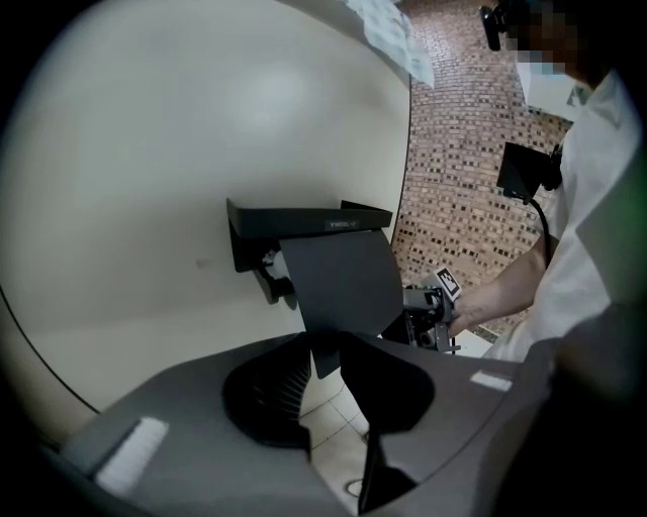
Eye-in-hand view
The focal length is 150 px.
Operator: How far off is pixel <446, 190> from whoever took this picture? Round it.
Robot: approximately 135 cm
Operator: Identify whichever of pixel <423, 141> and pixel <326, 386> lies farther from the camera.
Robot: pixel <423, 141>
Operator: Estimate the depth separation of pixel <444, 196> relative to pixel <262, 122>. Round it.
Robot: approximately 124 cm
